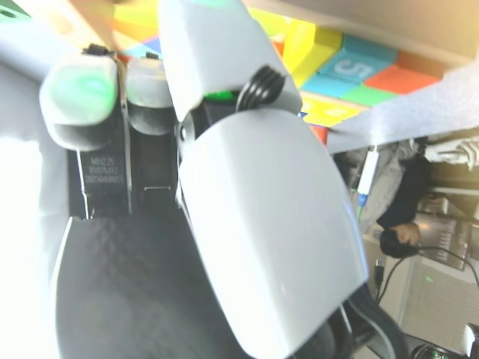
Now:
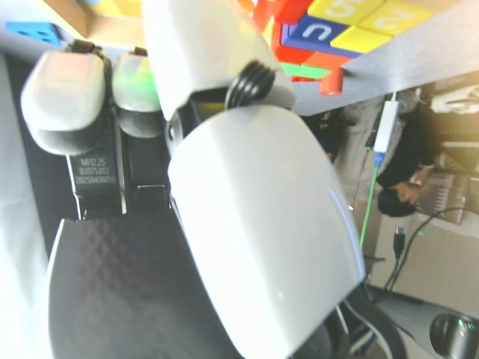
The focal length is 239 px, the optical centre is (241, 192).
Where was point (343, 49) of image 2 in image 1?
[313, 122]
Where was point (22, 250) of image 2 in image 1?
[52, 254]
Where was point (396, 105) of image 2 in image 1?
[378, 155]
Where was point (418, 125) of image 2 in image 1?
[418, 171]
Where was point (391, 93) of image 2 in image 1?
[373, 146]
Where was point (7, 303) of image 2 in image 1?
[33, 299]
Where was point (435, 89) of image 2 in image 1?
[427, 140]
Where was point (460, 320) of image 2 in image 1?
[436, 352]
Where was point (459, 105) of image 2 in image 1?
[450, 156]
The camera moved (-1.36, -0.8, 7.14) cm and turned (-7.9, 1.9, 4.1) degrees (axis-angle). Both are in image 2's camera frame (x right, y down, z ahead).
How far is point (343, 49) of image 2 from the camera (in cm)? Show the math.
In image 1: (313, 122)
Lens distortion: too large to triangulate
Depth by eye ≈ 17.1 cm
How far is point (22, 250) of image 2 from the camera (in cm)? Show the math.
In image 1: (52, 254)
Lens distortion: too large to triangulate
Depth by eye ≈ 34.7 cm
